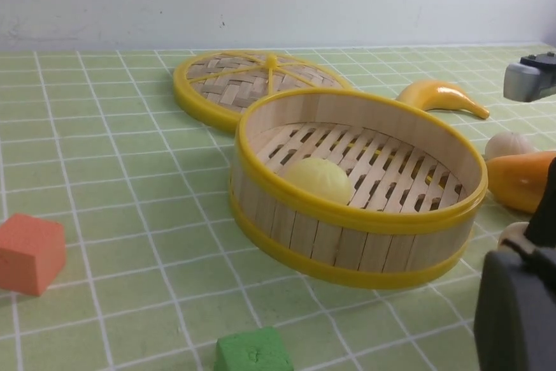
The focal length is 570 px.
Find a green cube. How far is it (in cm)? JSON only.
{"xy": [251, 350], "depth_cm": 32.1}
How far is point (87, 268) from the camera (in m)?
0.401
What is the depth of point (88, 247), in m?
0.419
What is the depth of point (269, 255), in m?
0.445
